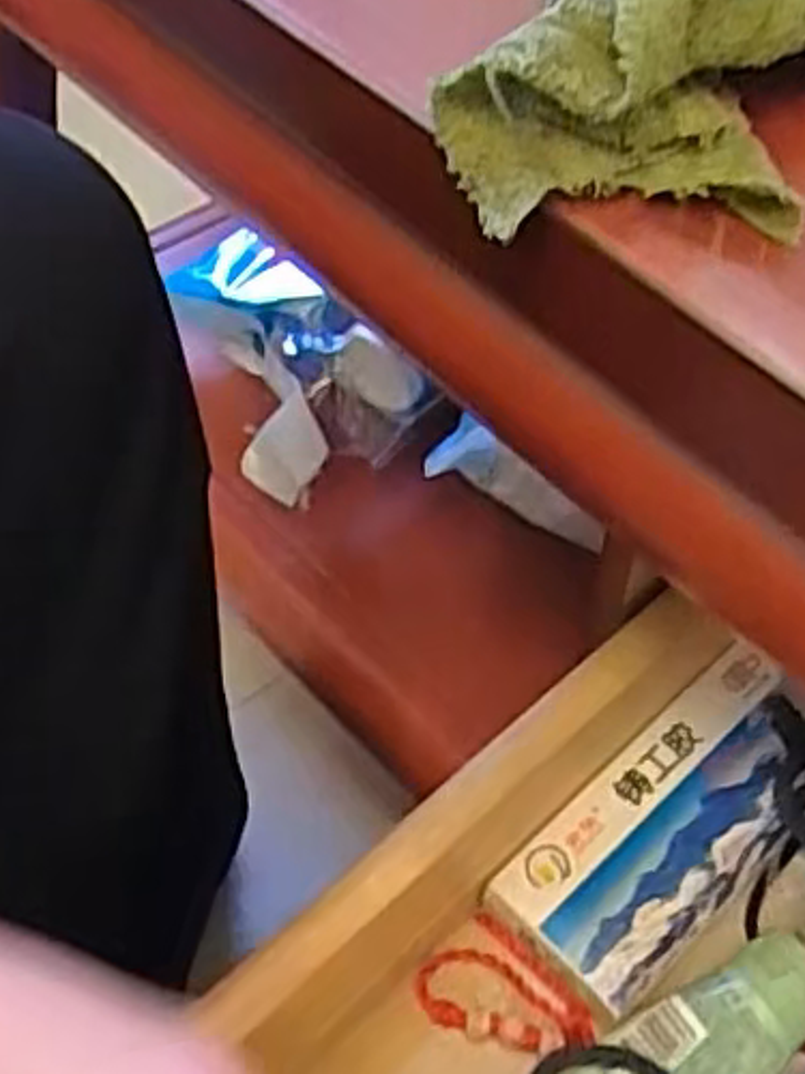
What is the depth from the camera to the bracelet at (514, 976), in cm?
43.0
